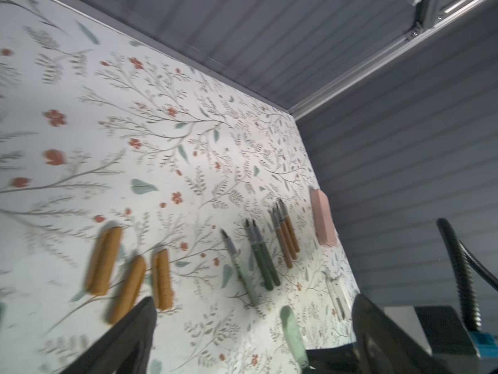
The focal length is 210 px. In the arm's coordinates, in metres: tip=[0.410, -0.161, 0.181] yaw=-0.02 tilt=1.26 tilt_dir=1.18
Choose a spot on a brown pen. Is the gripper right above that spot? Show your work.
Brown pen: pixel (284, 209)
Where the gripper would land: (113, 325)
Gap right in the image ≈ 0.287 m
Gap up in the image ≈ 0.229 m
Image right, in the arm's axes = (cos(yaw), sin(yaw)) = (cos(-0.02), sin(-0.02)) = (1.000, -0.020)
Image up, in the arm's axes = (-sin(yaw), cos(yaw)) = (0.020, 1.000)
Move = gap right × image right + gap up × image up = 0.287 × (1.000, -0.020) + 0.229 × (0.020, 1.000) = (0.292, 0.223) m
Goal = tip + move = (0.410, -0.161) + (0.292, 0.223) = (0.702, 0.062) m
Distance to move = √(0.292² + 0.223²) = 0.367 m
Lined up (within 0.02 m)? 0.367 ≥ 0.02, so no
